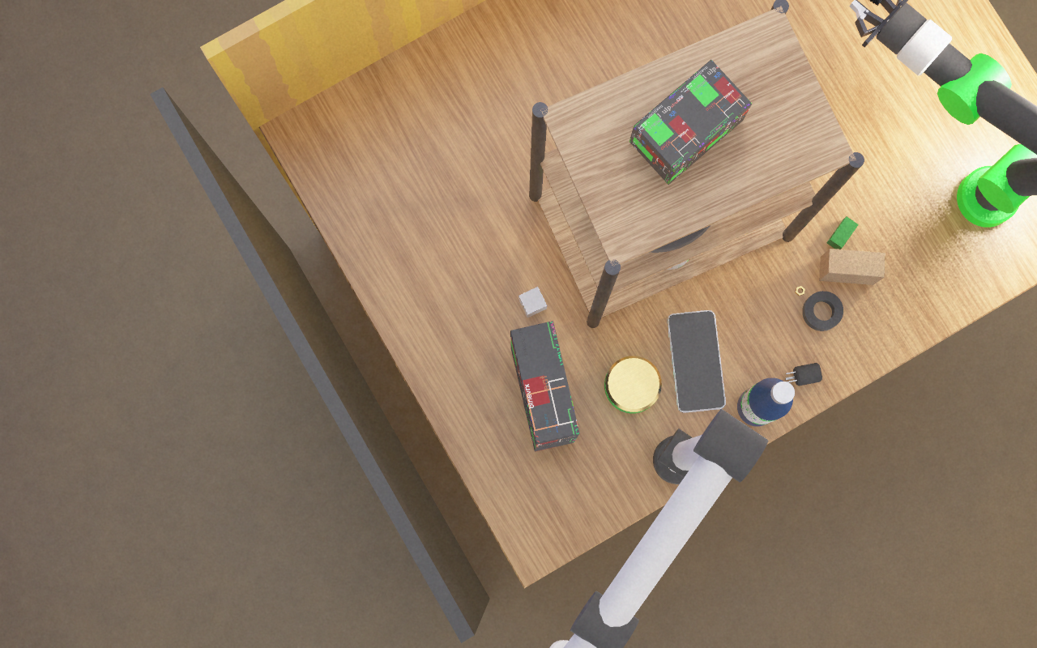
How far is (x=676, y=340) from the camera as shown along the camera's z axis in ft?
7.469

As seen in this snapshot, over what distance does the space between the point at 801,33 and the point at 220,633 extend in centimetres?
168.6

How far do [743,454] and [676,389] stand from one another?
68.8 centimetres

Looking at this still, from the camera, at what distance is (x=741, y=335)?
2.286 metres

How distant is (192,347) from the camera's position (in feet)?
10.364

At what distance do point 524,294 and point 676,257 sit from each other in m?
0.294

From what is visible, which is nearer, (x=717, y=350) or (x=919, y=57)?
(x=919, y=57)

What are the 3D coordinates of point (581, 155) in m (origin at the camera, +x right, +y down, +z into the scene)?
(0.078, -0.208, 1.843)

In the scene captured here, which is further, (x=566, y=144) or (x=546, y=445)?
(x=546, y=445)

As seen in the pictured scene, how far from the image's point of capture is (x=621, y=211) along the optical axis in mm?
1833

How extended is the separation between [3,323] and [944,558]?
6.679 feet

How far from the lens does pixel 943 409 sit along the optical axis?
3143 mm

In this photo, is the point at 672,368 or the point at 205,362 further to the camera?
the point at 205,362

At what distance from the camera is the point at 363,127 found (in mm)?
2331

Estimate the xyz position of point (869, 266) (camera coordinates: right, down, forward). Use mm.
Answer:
(525, -85, 2230)

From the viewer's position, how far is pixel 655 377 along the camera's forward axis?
2242 mm

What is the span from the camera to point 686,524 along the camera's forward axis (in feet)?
5.375
